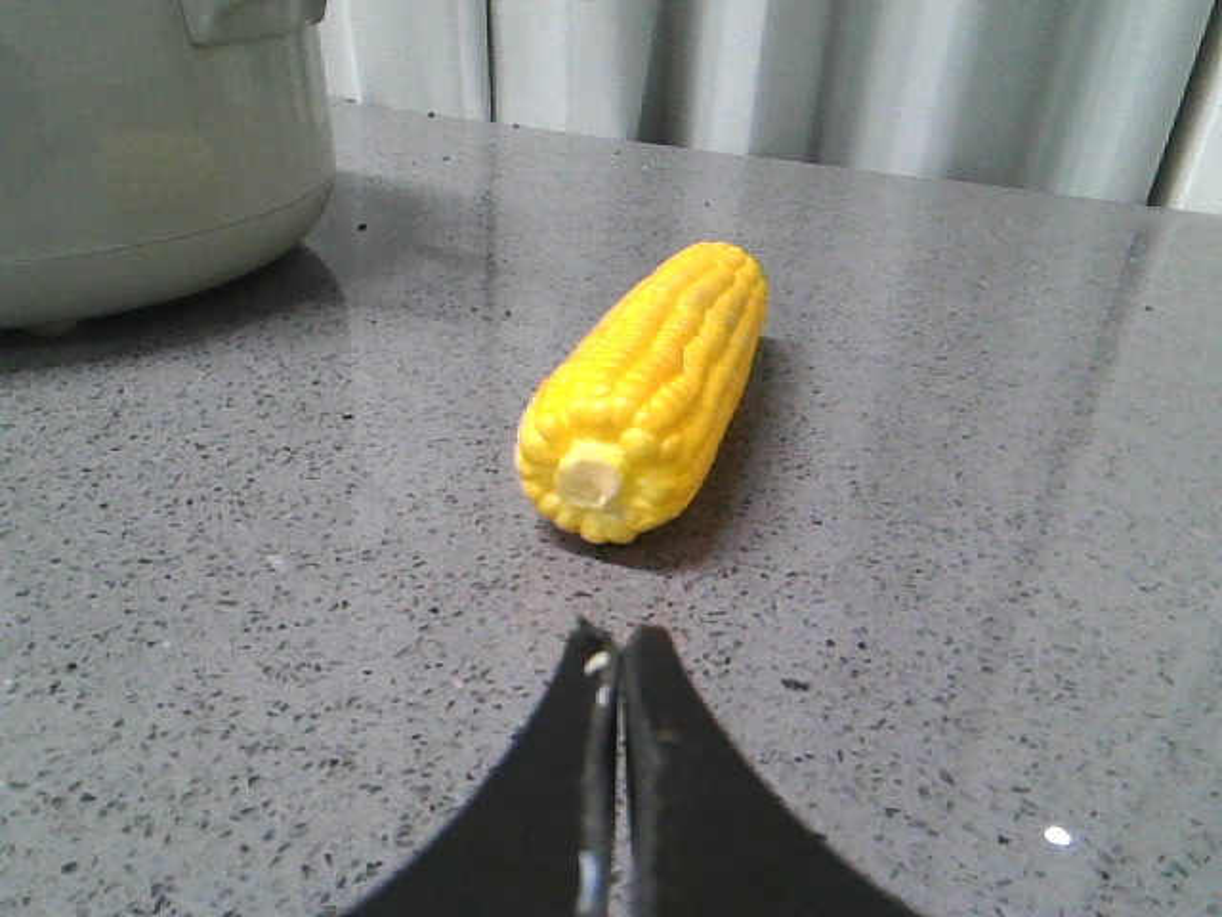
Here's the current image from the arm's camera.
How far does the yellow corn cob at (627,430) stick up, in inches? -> 1.9 in
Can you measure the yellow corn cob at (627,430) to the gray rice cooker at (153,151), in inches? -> 7.7 in
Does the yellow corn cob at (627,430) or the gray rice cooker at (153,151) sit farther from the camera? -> the gray rice cooker
